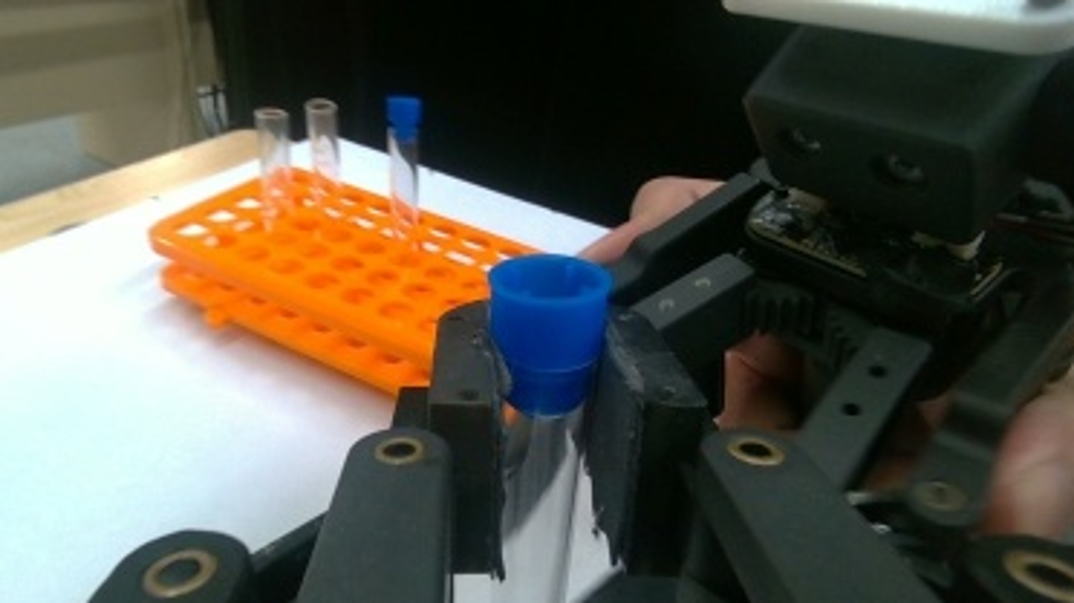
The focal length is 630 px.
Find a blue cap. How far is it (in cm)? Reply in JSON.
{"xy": [549, 324], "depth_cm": 9.3}
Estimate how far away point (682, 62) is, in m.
0.963
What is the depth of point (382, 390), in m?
0.330
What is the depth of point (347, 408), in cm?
31.8
